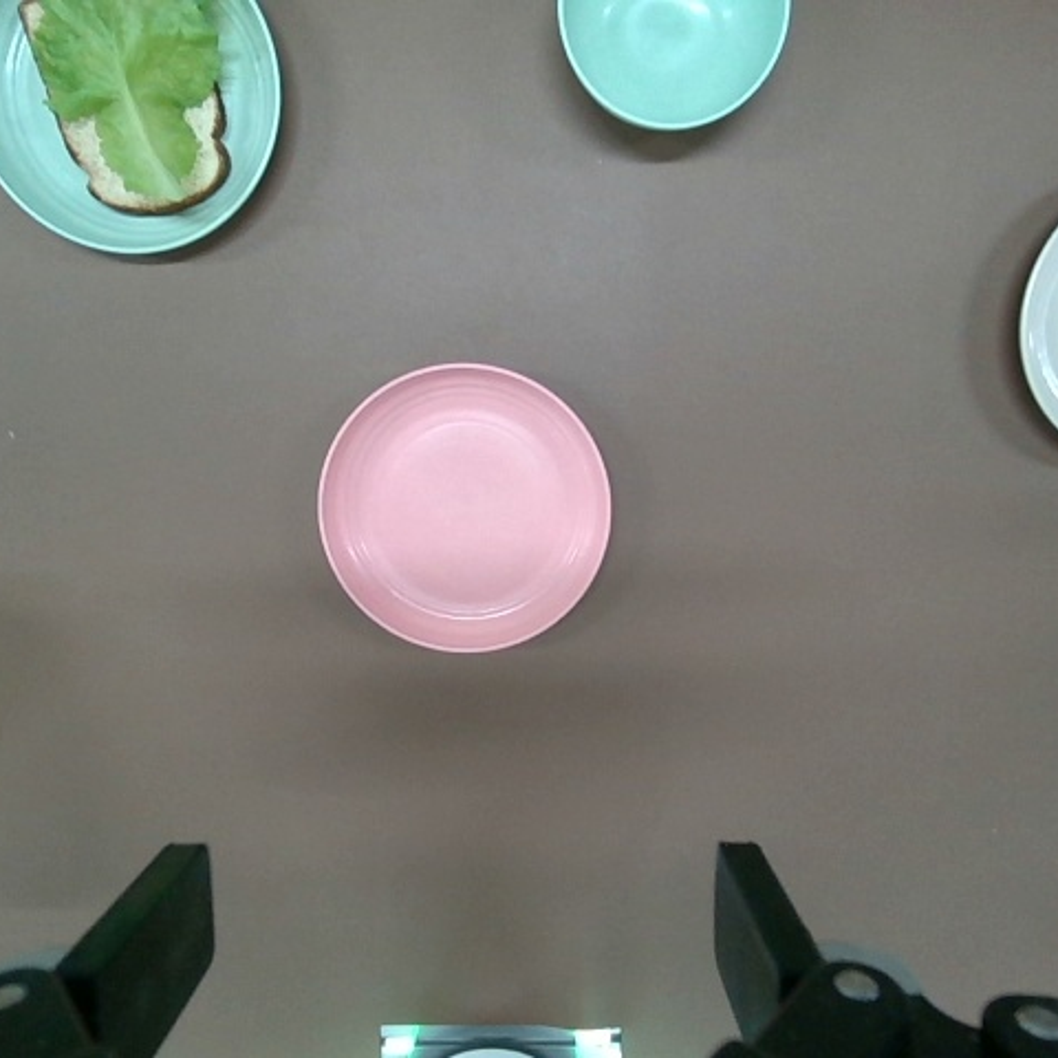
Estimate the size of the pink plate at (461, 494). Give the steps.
Physical size ≈ 19.6 cm
Edge pixels: (320, 508), (609, 508)
Size in pixels = 609 − 320 = 289 px
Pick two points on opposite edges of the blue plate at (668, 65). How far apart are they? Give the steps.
Physical size ≈ 11.7 cm
Edge pixels: (571, 65), (774, 65)
Size in pixels = 774 − 571 = 203 px
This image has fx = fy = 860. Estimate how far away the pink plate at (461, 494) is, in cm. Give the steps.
Depth = focal length × physical size / size in pixels = 860 × 19.6 / 289 = 58.3 cm
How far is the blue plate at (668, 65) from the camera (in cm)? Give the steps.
Depth = focal length × physical size / size in pixels = 860 × 11.7 / 203 = 49.6 cm
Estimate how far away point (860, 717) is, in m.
0.629
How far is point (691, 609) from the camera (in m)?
0.614
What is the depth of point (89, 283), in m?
0.570
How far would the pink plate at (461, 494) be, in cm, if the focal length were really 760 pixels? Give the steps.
Depth = focal length × physical size / size in pixels = 760 × 19.6 / 289 = 51.5 cm
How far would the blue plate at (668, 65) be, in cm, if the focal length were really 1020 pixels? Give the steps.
Depth = focal length × physical size / size in pixels = 1020 × 11.7 / 203 = 58.8 cm
